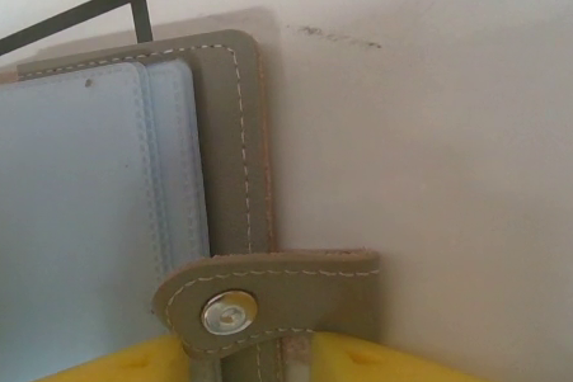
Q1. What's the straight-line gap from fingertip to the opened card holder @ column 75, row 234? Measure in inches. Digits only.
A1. 1.7

